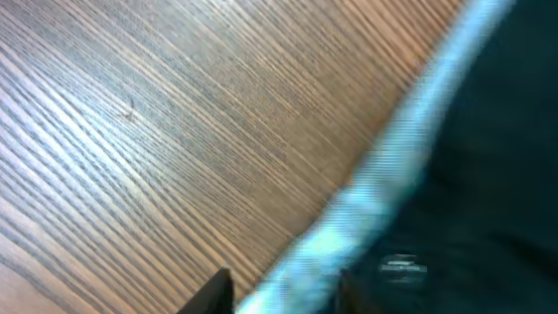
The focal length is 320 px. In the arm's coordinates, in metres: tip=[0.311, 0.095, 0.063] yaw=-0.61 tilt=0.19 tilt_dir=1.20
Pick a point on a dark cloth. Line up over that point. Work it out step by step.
Dark cloth: pixel (525, 192)
Going straight down, the gripper lands at: (292, 197)
Offset right in the picture ≈ 0.115 m
Offset up in the picture ≈ 0.007 m
Picture right, in the arm's axes = (cos(yaw), sin(yaw)) = (cos(-0.61), sin(-0.61)) = (0.820, -0.573)
Picture up, in the arm's axes = (-sin(yaw), cos(yaw)) = (0.573, 0.820)
Move = offset right * picture right + offset up * picture up = 0.115 * (0.820, -0.573) + 0.007 * (0.573, 0.820) = (0.098, -0.060) m
Goal = tip + move = (0.311, 0.095) + (0.098, -0.060) = (0.409, 0.035) m
Distance to move = sqrt(0.098^2 + (-0.060)^2) = 0.115 m
Lined up before the move (within 0.02 m)? 0.115 >= 0.02, so no
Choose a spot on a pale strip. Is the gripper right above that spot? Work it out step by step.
Pale strip: pixel (386, 181)
Going straight down, the gripper lands at: (292, 197)
Offset right in the picture ≈ 0.046 m
Offset up in the picture ≈ 0.010 m
Picture right, in the arm's axes = (cos(yaw), sin(yaw)) = (cos(-0.61), sin(-0.61)) = (0.820, -0.573)
Picture up, in the arm's axes = (-sin(yaw), cos(yaw)) = (0.573, 0.820)
Move = offset right * picture right + offset up * picture up = 0.046 * (0.820, -0.573) + 0.010 * (0.573, 0.820) = (0.043, -0.018) m
Goal = tip + move = (0.311, 0.095) + (0.043, -0.018) = (0.354, 0.077) m
Distance to move = sqrt(0.043^2 + (-0.018)^2) = 0.047 m
Lined up (within 0.02 m)? 0.047 >= 0.02, so no
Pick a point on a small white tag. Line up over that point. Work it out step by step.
Small white tag: pixel (398, 268)
Going straight down, the gripper lands at: (292, 197)
Offset right in the picture ≈ 0.058 m
Offset up in the picture ≈ -0.039 m
Picture right, in the arm's axes = (cos(yaw), sin(yaw)) = (cos(-0.61), sin(-0.61)) = (0.820, -0.573)
Picture up, in the arm's axes = (-sin(yaw), cos(yaw)) = (0.573, 0.820)
Move = offset right * picture right + offset up * picture up = 0.058 * (0.820, -0.573) + (-0.039) * (0.573, 0.820) = (0.025, -0.065) m
Goal = tip + move = (0.311, 0.095) + (0.025, -0.065) = (0.336, 0.030) m
Distance to move = sqrt(0.025^2 + (-0.065)^2) = 0.070 m
Lined up before the move (within 0.02 m)? 0.070 >= 0.02, so no
